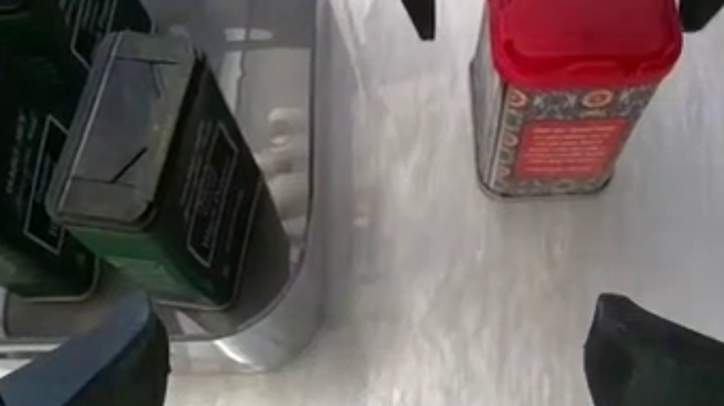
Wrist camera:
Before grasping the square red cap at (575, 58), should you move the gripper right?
Yes.
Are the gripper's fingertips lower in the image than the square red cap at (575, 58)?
Yes.
